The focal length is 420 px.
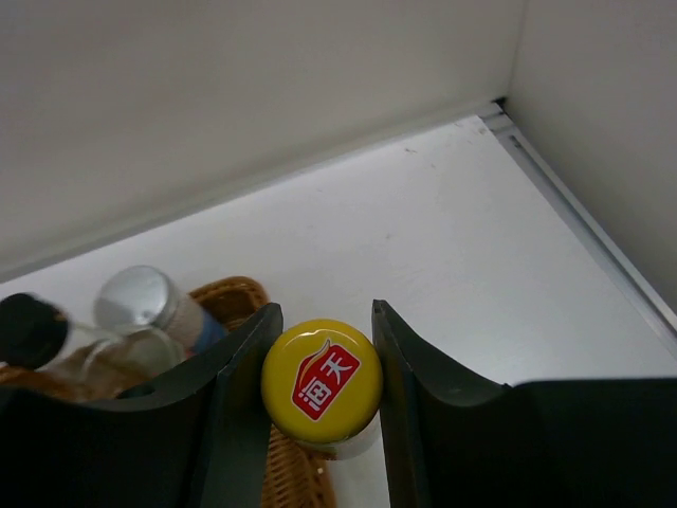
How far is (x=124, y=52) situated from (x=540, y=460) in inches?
18.77

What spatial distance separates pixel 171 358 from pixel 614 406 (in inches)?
10.33

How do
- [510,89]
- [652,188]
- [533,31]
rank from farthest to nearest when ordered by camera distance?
[510,89]
[533,31]
[652,188]

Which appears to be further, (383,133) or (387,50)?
(383,133)

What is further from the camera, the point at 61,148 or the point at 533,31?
the point at 533,31

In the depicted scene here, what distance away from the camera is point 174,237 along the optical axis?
53.8cm

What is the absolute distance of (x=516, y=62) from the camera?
549 mm

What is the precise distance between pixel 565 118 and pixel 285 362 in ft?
1.71

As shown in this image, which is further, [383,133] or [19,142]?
[383,133]

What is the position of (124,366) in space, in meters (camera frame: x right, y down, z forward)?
(-0.128, 0.065, 0.245)

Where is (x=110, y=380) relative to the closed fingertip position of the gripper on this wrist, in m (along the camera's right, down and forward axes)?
(-0.130, 0.053, 0.092)

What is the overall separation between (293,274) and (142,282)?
0.20 m

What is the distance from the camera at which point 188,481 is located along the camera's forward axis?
0.208 feet

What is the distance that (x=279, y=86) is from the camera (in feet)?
1.57

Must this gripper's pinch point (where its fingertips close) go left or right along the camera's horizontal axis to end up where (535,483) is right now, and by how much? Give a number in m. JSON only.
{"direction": "right", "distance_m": 0.020}

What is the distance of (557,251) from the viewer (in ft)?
1.46

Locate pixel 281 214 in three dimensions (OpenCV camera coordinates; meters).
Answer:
(-0.074, -0.055, 0.531)

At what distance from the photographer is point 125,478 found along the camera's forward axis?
0.160 ft

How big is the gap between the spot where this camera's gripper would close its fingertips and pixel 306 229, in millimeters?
369

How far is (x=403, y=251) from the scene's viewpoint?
1.554 feet

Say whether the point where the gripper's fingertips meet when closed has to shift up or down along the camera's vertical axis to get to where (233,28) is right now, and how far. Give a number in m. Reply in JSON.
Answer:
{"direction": "up", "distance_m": 0.247}

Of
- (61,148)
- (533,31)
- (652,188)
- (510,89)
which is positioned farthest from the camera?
(510,89)

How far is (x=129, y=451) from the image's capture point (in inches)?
1.95

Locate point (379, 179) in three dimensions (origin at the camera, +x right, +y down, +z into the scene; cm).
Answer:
(5.0, -10.1, 53.6)

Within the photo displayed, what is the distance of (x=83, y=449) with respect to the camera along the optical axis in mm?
41

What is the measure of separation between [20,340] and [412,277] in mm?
349

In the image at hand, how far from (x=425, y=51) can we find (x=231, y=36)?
0.23 m
